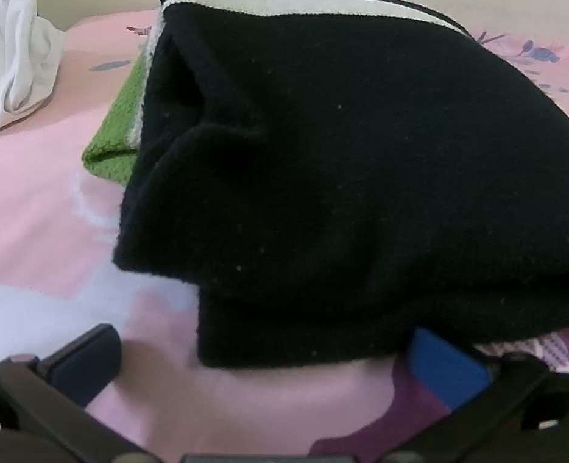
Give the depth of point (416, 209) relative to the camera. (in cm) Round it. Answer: about 14 cm
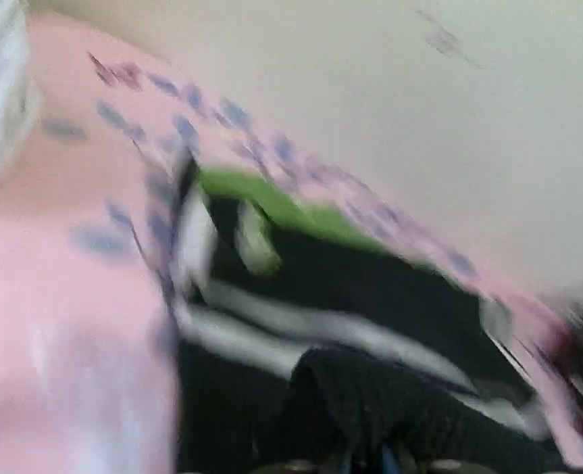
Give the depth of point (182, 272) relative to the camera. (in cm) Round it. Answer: about 32 cm
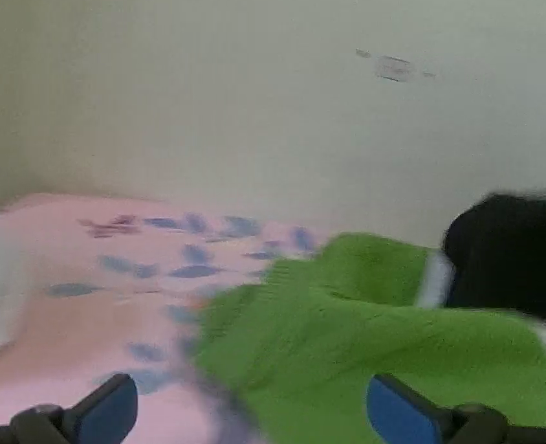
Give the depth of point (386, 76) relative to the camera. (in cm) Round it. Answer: about 50 cm
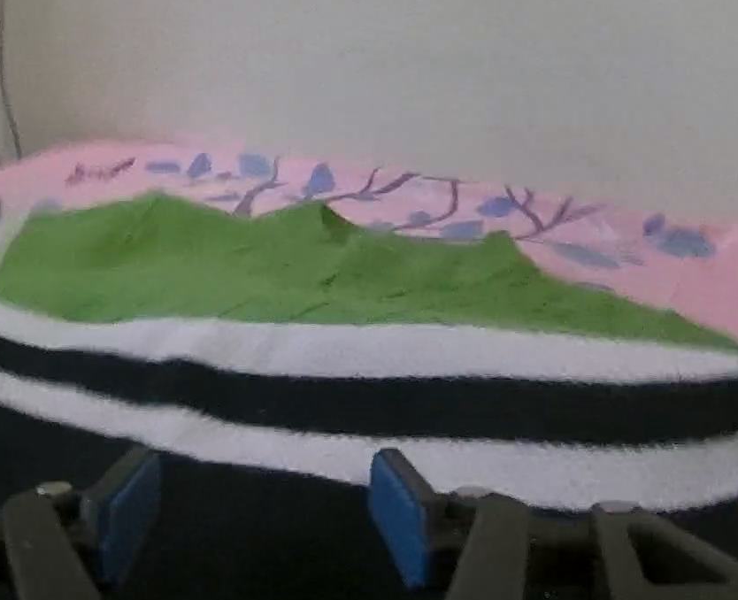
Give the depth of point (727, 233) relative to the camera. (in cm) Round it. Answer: about 39 cm
